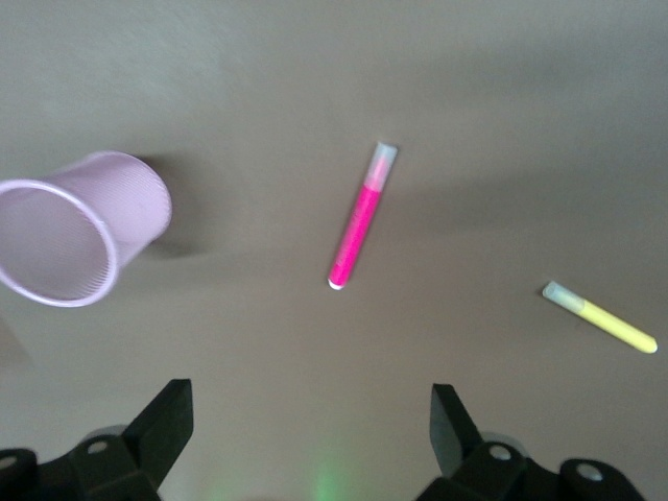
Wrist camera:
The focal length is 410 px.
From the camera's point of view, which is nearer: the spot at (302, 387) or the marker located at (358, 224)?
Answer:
The marker located at (358, 224).
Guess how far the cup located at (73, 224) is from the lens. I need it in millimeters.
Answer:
About 334 mm.
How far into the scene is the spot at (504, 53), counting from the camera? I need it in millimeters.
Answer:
About 287 mm.
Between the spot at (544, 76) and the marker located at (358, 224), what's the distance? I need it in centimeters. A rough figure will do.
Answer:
About 18 cm.
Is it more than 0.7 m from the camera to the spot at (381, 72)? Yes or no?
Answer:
No.
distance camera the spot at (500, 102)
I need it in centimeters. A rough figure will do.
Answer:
About 30 cm.
